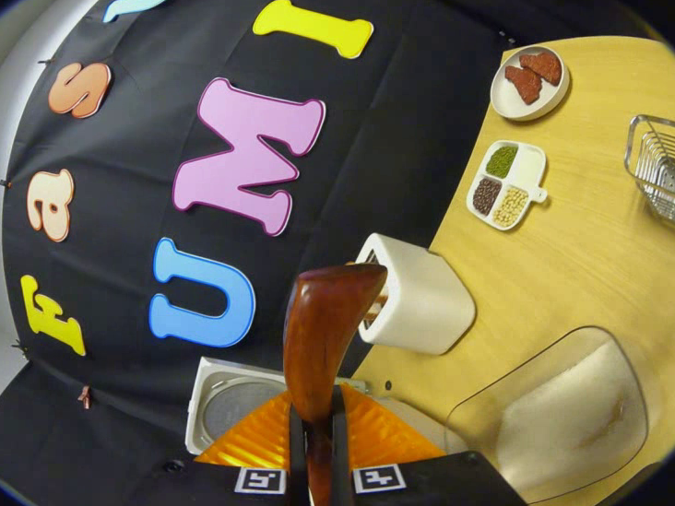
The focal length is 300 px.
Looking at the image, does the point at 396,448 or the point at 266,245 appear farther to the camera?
the point at 266,245

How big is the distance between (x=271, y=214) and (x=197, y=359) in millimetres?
589

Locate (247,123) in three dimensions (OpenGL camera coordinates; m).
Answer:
(-0.199, 0.337, -0.587)

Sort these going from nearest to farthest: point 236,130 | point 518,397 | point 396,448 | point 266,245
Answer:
point 396,448 → point 518,397 → point 236,130 → point 266,245

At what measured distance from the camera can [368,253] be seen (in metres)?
0.56

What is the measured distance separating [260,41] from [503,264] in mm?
749

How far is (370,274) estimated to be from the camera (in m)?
0.09

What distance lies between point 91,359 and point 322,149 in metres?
1.14

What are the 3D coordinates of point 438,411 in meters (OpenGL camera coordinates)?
(0.182, -0.310, -0.422)

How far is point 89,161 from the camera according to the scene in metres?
0.56

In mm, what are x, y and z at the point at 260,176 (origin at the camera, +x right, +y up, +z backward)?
(-174, 200, -639)

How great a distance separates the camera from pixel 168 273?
2.291 ft

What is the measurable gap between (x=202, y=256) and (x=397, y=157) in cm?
55.9

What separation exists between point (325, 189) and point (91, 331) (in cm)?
95.5

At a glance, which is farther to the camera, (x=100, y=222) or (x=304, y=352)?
(x=100, y=222)

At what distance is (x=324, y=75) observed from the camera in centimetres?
56.3

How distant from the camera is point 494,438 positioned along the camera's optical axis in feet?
0.92

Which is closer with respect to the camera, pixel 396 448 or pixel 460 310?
pixel 396 448

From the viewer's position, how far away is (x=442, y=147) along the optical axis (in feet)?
2.14

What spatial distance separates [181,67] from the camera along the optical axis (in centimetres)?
51.3

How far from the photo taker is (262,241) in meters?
0.71

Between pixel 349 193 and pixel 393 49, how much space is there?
443 mm

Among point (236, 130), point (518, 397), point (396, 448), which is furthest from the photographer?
point (236, 130)
